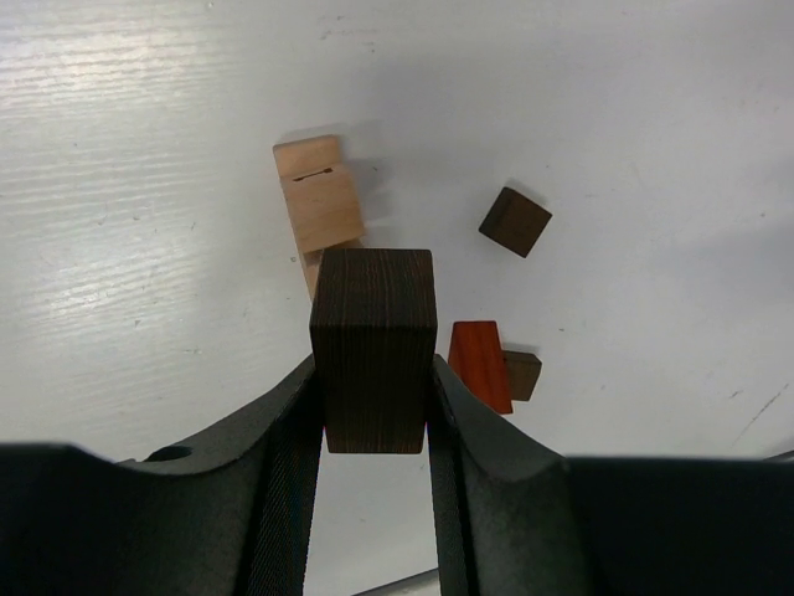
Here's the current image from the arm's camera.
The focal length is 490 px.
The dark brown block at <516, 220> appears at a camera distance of 271 mm.
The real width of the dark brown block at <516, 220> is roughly 32 mm.
